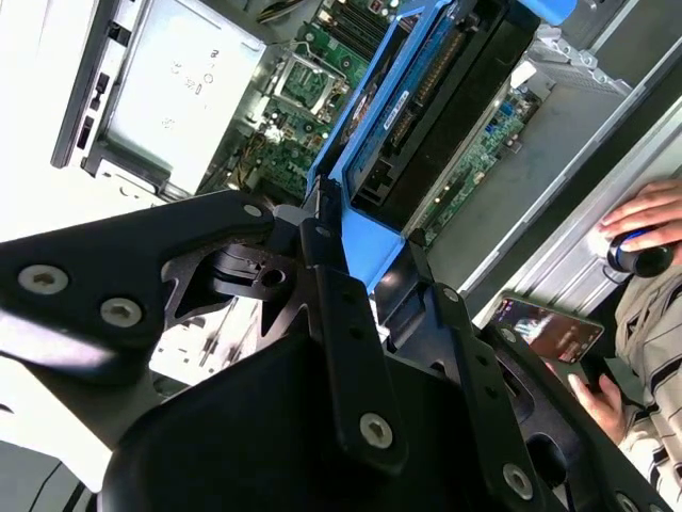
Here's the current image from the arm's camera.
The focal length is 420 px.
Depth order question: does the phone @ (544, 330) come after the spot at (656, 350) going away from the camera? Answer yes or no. no
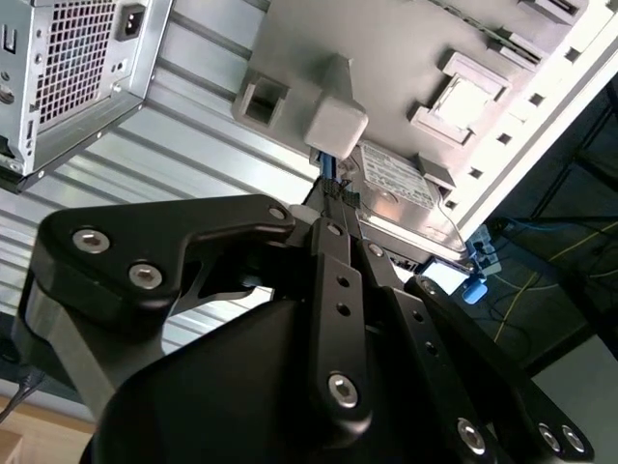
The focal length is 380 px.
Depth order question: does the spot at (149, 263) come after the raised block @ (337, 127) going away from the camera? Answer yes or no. no
